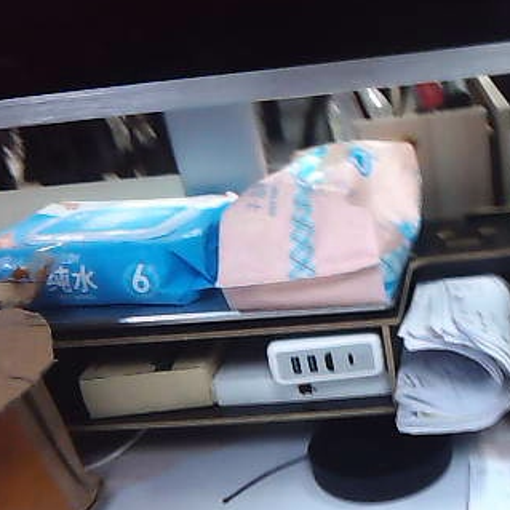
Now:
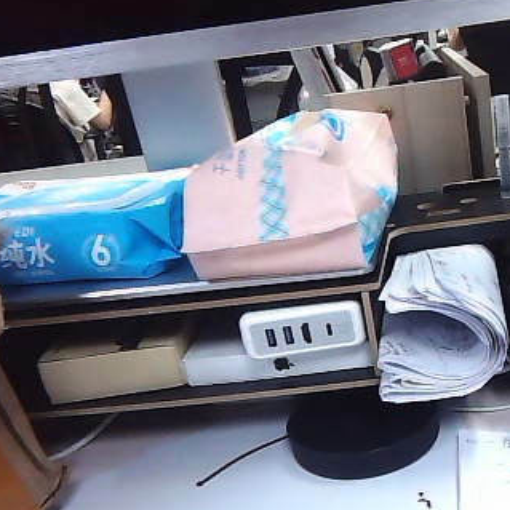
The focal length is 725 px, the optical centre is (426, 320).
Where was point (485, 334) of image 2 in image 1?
[498, 374]
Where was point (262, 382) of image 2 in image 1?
[287, 406]
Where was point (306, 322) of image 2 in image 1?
[329, 351]
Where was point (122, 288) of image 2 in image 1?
[159, 314]
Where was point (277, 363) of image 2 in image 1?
[301, 388]
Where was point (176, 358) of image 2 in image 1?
[207, 380]
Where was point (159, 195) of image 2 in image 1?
[195, 225]
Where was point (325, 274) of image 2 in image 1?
[348, 308]
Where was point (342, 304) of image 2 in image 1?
[364, 336]
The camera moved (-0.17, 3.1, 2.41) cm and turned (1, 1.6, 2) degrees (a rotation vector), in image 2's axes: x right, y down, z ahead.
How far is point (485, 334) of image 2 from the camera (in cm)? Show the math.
In image 1: (498, 374)
Lens distortion: small
With the camera's turn undone = (498, 374) rotated by (-1, -1.6, -2) degrees = (480, 384)
Parallax in y = 384 - 334 = 50 px
Pixels from centre = 384 - 320 = 64 px
Depth = (focal length × move down - pixels from centre × move ahead) / parallax = (725 × 3.1 - 64 × 2.41) / 50 = (2247.5 - 154.24) / 50 = 2093.26 / 50 = 41.9 cm
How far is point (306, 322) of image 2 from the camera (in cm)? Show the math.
In image 1: (329, 351)
Lens distortion: small
With the camera's turn undone = (329, 351) rotated by (-1, -1.6, -2) degrees = (310, 368)
Parallax in y = 368 - 322 = 46 px
Pixels from centre = 368 - 320 = 48 px
Depth = (focal length × move down - pixels from centre × move ahead) / parallax = (725 × 3.1 - 48 × 2.41) / 46 = (2247.5 - 115.68) / 46 = 2131.82 / 46 = 46.3 cm
